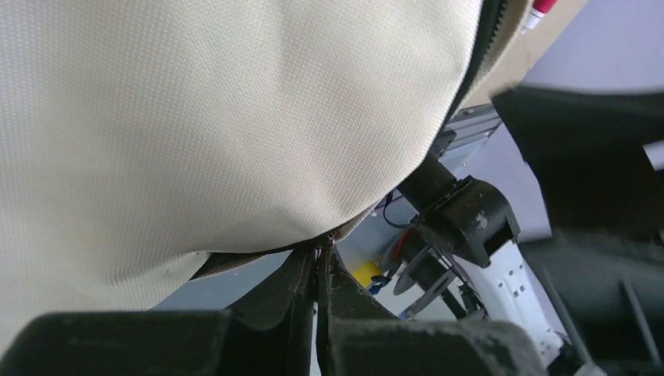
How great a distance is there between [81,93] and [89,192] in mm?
28

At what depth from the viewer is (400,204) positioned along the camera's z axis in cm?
61.0

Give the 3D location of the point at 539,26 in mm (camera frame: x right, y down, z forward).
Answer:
(246, -198, 405)

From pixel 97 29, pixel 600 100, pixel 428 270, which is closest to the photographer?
pixel 97 29

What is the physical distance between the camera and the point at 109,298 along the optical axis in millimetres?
111

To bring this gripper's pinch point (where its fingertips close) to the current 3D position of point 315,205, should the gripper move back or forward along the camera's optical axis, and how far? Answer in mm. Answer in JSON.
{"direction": "back", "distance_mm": 39}

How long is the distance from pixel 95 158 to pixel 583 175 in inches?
8.58

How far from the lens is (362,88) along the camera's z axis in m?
0.094

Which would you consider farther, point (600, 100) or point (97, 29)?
point (600, 100)

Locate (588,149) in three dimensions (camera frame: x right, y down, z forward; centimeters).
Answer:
(12.5, -2.0, 16.6)

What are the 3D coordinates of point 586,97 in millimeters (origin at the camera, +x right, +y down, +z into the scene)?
(110, -40, 146)

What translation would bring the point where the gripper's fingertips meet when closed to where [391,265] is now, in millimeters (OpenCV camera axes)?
(150, 169, 718)

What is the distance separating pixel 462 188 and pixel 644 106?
24.3 centimetres

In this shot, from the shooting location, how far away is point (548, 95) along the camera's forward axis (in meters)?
0.145

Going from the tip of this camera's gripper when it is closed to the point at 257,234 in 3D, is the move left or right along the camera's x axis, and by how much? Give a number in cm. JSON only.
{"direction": "left", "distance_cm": 1.8}

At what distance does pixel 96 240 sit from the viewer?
0.097 meters

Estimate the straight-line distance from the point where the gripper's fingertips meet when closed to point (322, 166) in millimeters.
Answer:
54

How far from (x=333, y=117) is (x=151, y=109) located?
0.046 metres

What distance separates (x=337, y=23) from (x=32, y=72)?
0.068m

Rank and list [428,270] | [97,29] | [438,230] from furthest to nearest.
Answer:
[428,270] → [438,230] → [97,29]

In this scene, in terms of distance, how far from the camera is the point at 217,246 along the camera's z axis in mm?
111

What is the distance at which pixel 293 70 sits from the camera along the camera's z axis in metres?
0.087

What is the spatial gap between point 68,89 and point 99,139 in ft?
0.041

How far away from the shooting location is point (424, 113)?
0.104 m

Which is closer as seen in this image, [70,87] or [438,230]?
[70,87]

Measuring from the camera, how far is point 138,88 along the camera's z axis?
76 millimetres
